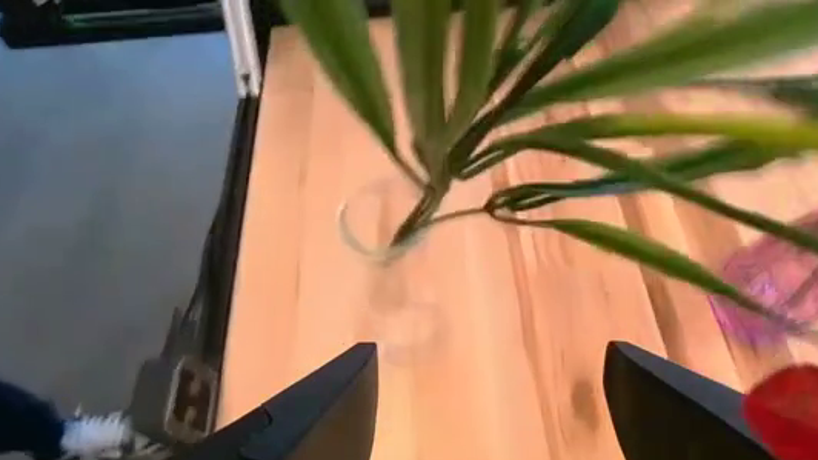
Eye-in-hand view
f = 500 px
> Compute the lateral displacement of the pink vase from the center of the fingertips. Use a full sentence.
The lateral shift required before the jaws line up with the pink vase is 7.9 inches right.
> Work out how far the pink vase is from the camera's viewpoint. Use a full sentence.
The distance between the lens and the pink vase is 12.4 inches.
